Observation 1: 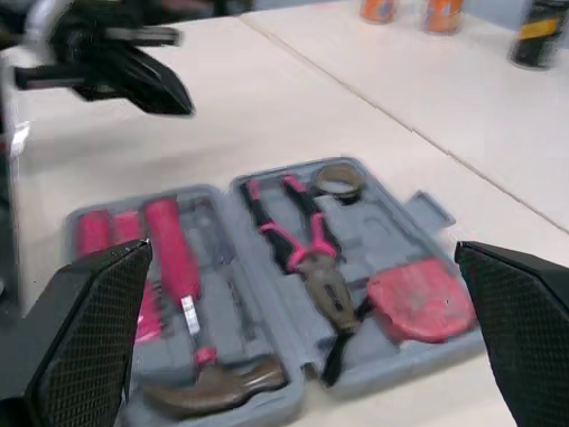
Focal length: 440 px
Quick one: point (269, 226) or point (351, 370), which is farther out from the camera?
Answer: Point (269, 226)
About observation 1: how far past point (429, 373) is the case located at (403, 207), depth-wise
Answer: 84 mm
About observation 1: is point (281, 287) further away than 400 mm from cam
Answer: Nope
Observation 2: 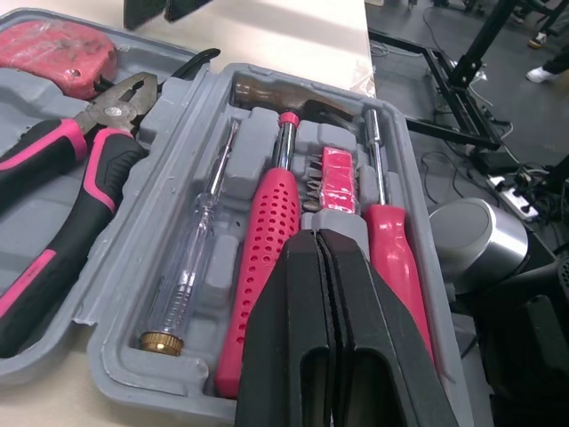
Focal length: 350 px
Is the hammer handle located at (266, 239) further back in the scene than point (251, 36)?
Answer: Nope
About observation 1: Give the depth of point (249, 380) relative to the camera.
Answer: 228 mm
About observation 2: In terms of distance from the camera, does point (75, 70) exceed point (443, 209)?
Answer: Nope
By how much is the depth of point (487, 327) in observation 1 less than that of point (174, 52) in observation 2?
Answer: 127 mm
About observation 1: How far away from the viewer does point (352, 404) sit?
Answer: 235 mm
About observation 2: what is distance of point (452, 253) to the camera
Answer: 319 mm
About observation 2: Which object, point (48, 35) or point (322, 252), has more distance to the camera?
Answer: Point (48, 35)
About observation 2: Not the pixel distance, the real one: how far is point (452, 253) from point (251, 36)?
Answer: 260 mm
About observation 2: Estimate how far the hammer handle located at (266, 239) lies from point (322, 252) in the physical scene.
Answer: 61 mm
